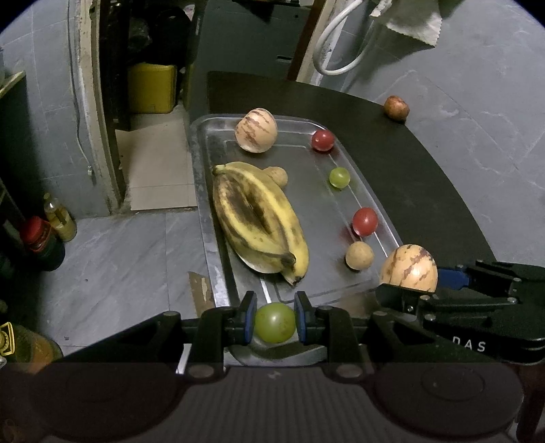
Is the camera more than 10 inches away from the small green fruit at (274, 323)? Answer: No.
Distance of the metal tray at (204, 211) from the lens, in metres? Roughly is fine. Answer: 0.21 metres.
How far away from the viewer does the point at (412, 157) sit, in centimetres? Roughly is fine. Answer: 44 centimetres.
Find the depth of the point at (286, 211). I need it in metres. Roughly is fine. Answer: 0.22 metres.
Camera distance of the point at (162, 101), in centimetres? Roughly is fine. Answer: 139 centimetres.
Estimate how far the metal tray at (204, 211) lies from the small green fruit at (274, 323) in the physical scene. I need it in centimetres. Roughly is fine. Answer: 12 centimetres.
